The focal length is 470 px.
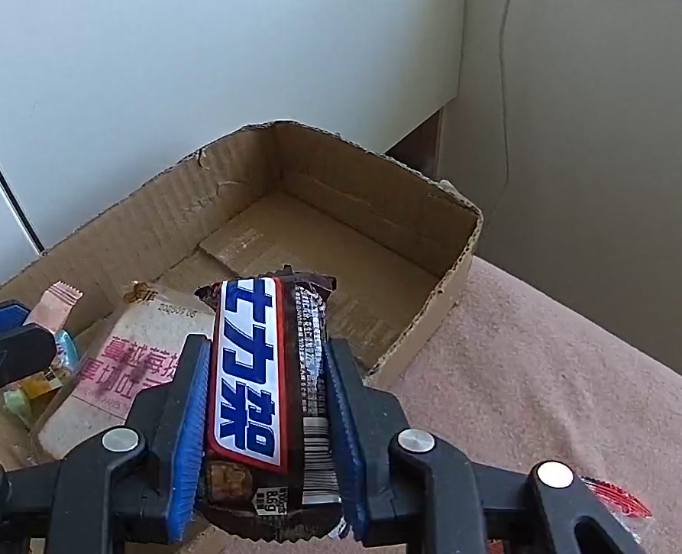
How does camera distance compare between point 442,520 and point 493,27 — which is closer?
point 442,520

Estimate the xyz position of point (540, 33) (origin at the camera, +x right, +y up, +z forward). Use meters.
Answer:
(0.276, 0.306, 0.520)

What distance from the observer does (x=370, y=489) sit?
7.5 cm

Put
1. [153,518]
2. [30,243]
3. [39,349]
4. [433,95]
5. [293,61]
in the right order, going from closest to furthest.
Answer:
[153,518]
[39,349]
[30,243]
[293,61]
[433,95]

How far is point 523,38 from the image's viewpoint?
0.540 m

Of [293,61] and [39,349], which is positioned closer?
[39,349]

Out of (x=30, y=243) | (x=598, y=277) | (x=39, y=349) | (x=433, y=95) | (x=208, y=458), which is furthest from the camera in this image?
(x=598, y=277)

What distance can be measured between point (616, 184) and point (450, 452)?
632 millimetres

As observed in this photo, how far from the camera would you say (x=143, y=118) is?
0.951 ft

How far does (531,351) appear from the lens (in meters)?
0.251

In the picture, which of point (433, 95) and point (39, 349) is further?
point (433, 95)

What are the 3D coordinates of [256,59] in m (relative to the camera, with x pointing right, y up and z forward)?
(-0.064, 0.175, 0.346)

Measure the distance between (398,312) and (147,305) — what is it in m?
0.137

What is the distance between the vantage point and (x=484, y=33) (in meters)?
0.576

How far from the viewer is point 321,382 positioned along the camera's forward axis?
10.8 centimetres

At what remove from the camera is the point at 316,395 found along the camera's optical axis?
0.106m

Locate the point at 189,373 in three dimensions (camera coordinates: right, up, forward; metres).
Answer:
(-0.032, -0.021, 0.097)

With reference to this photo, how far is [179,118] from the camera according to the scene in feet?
1.032

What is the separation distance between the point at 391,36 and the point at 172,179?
337mm

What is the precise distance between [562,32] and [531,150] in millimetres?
183

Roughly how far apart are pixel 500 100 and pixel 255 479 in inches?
25.91

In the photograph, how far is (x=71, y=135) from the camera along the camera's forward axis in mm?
251

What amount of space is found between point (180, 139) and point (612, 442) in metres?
0.351
